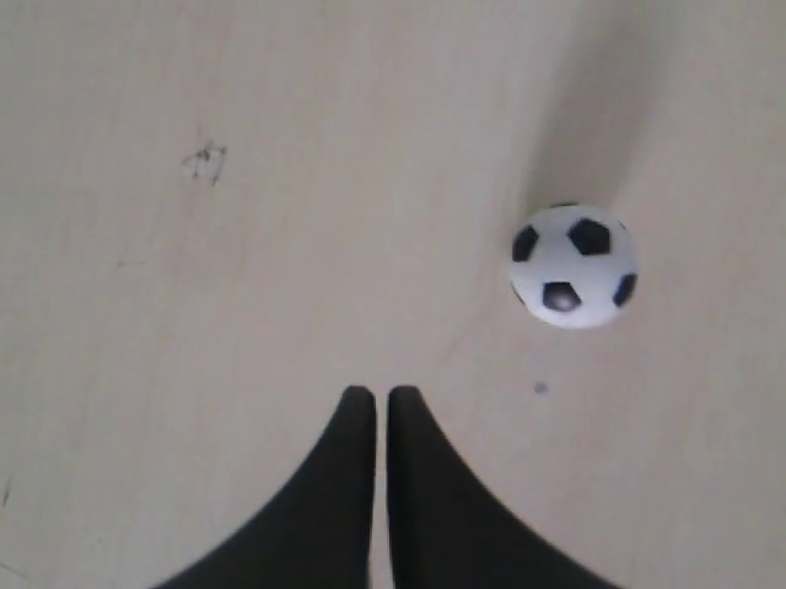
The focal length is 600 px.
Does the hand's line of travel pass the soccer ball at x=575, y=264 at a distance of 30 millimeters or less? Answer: No
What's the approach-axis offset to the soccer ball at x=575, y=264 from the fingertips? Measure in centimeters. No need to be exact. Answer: 5
